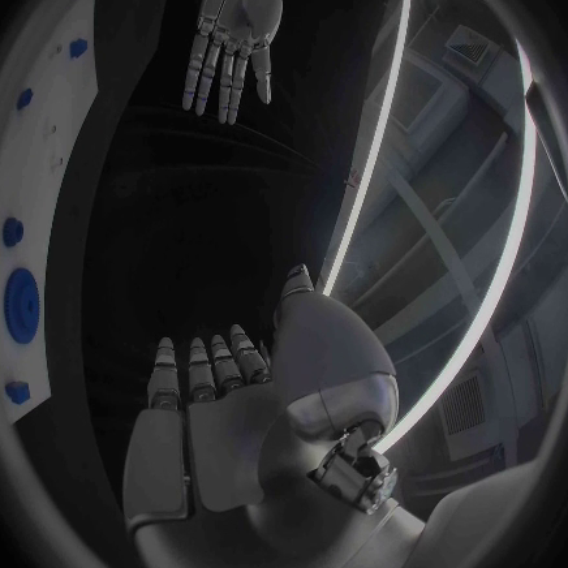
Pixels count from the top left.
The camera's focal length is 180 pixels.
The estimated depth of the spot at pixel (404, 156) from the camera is one hundred fifty-five centimetres.
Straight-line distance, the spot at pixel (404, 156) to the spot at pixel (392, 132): twenty-seven centimetres.
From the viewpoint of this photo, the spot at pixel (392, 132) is one hundred fifty-one centimetres away.
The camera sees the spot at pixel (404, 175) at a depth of one hundred sixty-four centimetres.
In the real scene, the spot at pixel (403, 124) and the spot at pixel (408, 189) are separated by sixty-nine centimetres, point to point.
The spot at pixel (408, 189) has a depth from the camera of one hundred forty-four centimetres.
